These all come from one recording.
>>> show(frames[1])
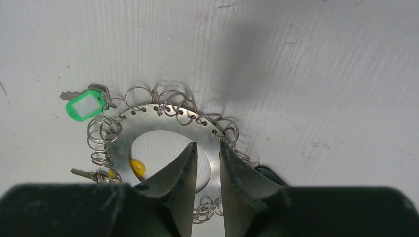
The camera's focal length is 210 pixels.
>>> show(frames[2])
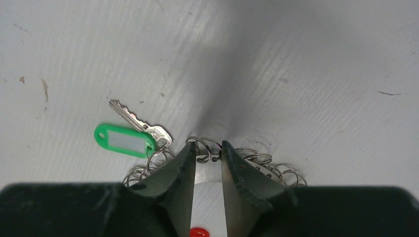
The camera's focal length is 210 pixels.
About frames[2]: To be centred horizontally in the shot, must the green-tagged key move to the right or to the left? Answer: right
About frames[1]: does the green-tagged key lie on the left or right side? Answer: left
